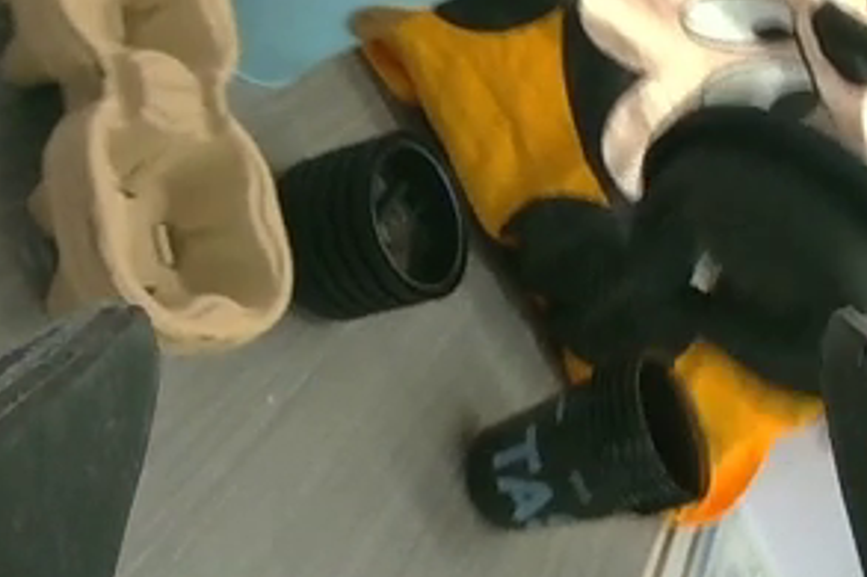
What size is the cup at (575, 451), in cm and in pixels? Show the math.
Real size ≈ 13.9 cm
Endpoints: (465, 479), (698, 421)
Apparent size = √((698 - 465)² + (479 - 421)²) = 240 px
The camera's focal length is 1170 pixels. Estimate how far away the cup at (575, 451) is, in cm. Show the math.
Depth = focal length × real size / apparent size = 1170 × 13.9 / 240 = 67.8 cm
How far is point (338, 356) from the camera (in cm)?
62.1
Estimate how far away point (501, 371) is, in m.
0.76
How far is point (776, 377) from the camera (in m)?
0.27
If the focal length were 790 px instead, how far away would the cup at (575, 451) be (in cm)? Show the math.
Depth = focal length × real size / apparent size = 790 × 13.9 / 240 = 45.8 cm
